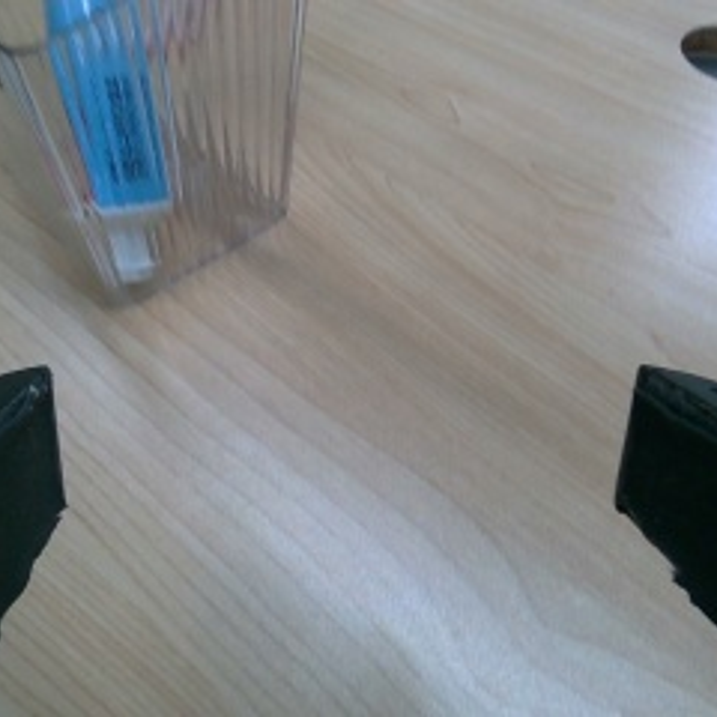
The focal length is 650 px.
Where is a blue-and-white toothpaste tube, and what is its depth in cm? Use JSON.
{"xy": [97, 34], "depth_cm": 15.2}
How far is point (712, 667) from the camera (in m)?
0.17
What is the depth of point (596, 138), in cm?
28.3
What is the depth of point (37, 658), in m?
0.18
